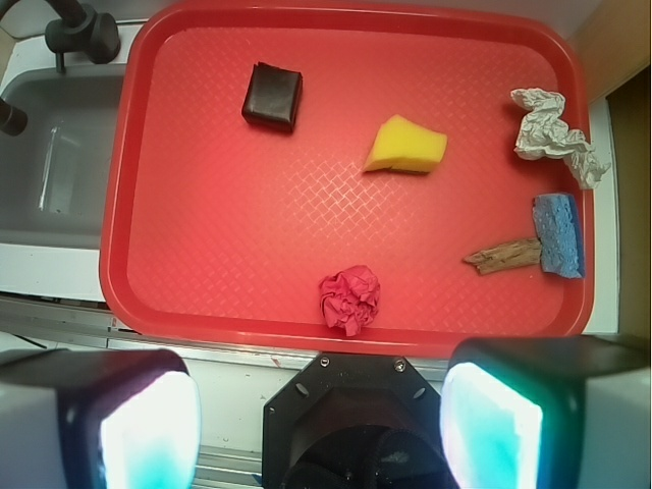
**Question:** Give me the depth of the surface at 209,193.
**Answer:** approximately 29.8 cm

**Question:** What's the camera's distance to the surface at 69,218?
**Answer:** approximately 32.0 cm

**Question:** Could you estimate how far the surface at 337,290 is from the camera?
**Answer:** approximately 27.0 cm

